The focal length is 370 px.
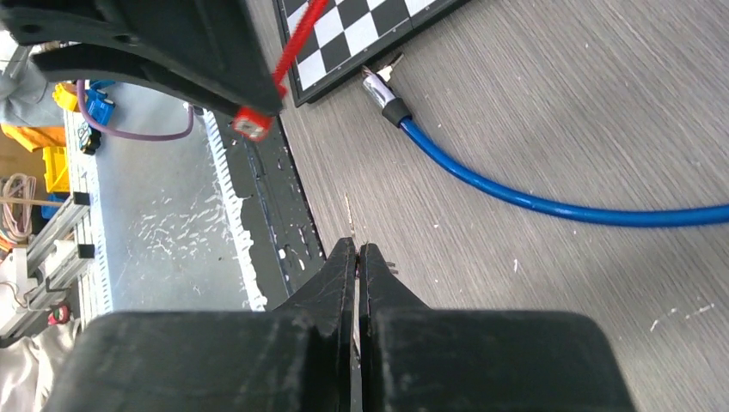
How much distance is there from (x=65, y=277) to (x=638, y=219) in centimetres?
92.5

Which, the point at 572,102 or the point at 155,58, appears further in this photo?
the point at 572,102

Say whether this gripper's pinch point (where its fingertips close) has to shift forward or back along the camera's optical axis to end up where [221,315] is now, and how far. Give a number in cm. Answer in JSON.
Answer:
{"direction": "back", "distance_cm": 11.5}

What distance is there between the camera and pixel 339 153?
41.4 centimetres

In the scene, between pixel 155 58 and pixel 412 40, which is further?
pixel 412 40

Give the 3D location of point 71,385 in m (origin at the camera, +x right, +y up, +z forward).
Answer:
(-0.024, -0.015, 0.031)

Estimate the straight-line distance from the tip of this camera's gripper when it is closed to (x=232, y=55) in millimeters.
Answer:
131

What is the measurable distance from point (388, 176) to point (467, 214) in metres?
0.091

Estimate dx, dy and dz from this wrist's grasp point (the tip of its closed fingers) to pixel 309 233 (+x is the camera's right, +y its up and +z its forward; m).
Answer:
(-0.061, -0.013, 0.274)

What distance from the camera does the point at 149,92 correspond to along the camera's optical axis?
0.659 meters

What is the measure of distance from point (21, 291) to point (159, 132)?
50.9cm

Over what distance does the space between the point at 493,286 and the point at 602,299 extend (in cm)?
7.8

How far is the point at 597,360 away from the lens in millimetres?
32

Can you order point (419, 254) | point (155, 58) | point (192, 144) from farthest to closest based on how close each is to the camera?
1. point (192, 144)
2. point (419, 254)
3. point (155, 58)

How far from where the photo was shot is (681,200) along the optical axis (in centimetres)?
24.9

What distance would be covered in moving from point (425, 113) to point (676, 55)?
0.192m

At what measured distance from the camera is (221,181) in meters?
0.517

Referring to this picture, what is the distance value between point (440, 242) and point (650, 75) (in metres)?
0.202

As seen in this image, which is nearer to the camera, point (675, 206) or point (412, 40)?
point (675, 206)

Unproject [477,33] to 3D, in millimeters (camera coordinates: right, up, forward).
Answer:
(103, 161, 342)

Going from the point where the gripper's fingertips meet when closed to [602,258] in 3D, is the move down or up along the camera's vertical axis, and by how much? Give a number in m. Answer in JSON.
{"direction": "down", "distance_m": 0.021}

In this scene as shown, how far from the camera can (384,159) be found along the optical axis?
381mm

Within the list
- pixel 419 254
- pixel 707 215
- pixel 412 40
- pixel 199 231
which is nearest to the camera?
pixel 707 215

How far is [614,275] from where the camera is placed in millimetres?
265

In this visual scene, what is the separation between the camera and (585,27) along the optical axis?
29.4cm

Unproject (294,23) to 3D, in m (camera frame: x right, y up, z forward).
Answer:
(-0.088, 0.223, 0.449)

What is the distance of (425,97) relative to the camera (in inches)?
14.30
